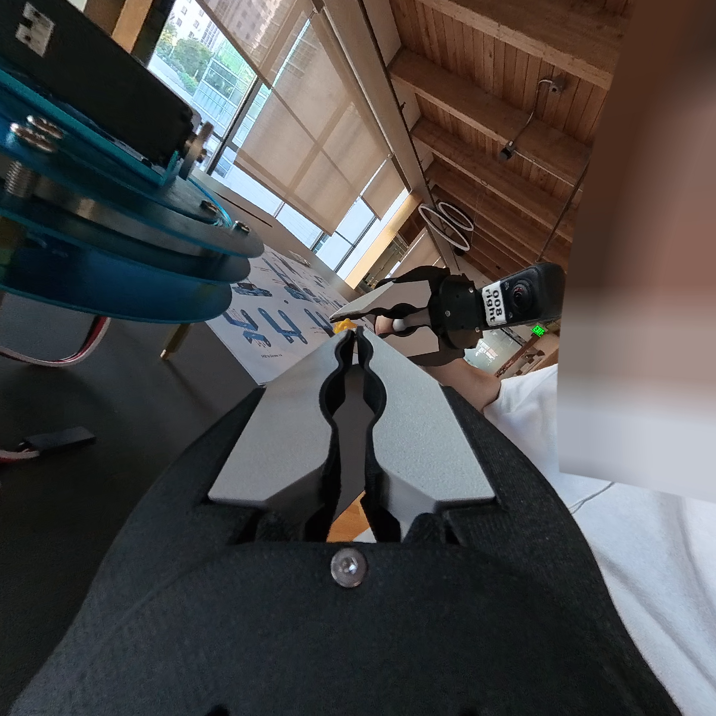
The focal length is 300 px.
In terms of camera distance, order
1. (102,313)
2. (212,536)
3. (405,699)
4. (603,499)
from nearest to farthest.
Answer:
(405,699)
(212,536)
(102,313)
(603,499)

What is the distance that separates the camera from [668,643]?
0.15 meters

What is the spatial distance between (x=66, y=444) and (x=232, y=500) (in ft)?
0.21

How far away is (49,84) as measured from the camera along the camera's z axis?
76 mm

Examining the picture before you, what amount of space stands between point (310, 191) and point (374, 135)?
51.44 inches

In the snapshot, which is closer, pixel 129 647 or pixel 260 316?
pixel 129 647

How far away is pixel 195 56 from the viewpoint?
9.076ft

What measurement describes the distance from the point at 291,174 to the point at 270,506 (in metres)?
4.93

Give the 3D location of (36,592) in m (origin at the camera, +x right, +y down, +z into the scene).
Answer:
(-0.072, 0.053, 0.067)

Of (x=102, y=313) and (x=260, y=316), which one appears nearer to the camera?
(x=102, y=313)

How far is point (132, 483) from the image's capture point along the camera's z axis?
0.10 metres

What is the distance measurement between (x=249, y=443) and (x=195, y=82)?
4191mm

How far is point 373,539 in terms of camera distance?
0.15 m

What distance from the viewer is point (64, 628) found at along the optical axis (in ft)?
0.22

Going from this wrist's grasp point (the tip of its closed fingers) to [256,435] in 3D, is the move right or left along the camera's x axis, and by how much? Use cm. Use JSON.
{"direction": "left", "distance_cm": 2.6}

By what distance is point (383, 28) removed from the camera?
137.47 inches

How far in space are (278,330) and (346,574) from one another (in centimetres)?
22.5

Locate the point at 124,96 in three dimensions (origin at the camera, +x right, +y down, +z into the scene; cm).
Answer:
(-6.3, -7.1, 8.2)

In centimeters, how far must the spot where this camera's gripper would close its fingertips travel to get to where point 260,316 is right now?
13.5

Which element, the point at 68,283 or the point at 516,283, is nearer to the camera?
the point at 68,283

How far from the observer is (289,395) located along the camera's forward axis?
93mm

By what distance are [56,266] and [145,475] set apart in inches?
2.68

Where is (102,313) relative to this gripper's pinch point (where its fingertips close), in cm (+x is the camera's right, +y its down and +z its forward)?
(-6.6, 0.3, -7.4)

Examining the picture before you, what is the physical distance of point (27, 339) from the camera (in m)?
0.11

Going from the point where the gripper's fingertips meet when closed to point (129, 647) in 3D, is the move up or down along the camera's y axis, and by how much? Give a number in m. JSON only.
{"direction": "down", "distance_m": 0.055}

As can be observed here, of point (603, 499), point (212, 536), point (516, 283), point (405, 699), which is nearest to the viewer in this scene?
point (405, 699)

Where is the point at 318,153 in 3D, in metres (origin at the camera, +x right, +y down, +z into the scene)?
(-0.554, -2.860, 4.193)
